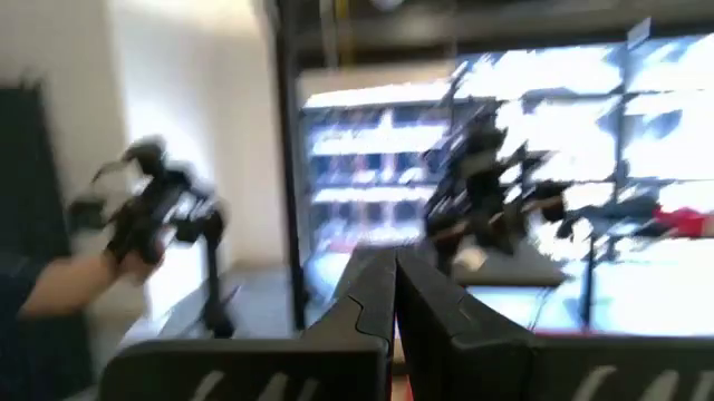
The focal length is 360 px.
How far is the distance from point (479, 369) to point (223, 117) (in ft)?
13.80

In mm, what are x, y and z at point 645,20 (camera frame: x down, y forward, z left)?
(-1745, 3431, -2690)

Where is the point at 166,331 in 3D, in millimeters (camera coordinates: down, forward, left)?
(1103, 3045, 1688)

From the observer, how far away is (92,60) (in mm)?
2852

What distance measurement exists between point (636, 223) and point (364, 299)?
288.7cm

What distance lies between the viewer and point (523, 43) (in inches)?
145.03

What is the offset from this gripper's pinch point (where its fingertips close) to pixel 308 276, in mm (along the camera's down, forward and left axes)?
(166, 780, 150)

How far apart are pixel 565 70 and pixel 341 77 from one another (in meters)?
2.36

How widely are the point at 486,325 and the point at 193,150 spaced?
3.90 meters

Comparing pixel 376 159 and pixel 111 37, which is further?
pixel 376 159

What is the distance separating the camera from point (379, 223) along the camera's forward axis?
410.7 cm

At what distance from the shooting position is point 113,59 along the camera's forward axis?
2.83 meters

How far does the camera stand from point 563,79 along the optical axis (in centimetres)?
368.6

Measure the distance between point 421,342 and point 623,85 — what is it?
452.1 centimetres

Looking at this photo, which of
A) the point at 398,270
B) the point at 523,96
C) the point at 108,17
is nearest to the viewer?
the point at 398,270

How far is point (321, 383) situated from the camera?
0.117 feet

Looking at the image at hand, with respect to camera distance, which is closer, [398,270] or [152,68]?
[398,270]

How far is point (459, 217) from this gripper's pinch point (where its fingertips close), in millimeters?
416

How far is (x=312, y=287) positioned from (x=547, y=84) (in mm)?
3752

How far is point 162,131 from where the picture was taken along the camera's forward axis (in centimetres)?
321.8

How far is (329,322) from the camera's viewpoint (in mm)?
63

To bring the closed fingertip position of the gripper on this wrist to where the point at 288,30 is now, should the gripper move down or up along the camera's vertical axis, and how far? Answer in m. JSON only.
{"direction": "up", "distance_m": 0.411}

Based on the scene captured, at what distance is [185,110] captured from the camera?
3.44m

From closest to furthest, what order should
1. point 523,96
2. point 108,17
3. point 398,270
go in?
1. point 398,270
2. point 108,17
3. point 523,96

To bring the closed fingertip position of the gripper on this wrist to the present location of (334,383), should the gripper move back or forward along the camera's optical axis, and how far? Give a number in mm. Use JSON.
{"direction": "back", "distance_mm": 73}

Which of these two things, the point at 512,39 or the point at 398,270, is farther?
the point at 512,39

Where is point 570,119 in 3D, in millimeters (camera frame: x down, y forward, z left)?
(-858, 3739, -2142)
